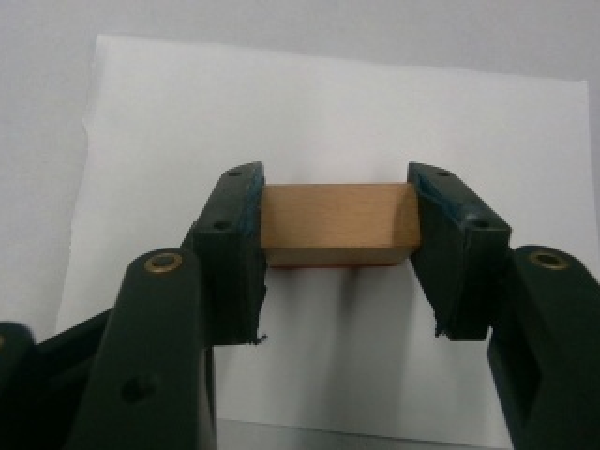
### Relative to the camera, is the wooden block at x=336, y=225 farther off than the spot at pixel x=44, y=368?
yes

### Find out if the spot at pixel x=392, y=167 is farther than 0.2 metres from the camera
no

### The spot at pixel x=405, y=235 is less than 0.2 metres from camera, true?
yes

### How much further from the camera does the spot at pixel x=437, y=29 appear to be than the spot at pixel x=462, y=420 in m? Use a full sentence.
The camera's distance to the spot at pixel x=437, y=29 is greater than its distance to the spot at pixel x=462, y=420 by 0.029 metres.

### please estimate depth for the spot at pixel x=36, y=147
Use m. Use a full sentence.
In this image, the depth of the spot at pixel x=36, y=147 is roughly 0.121 metres.

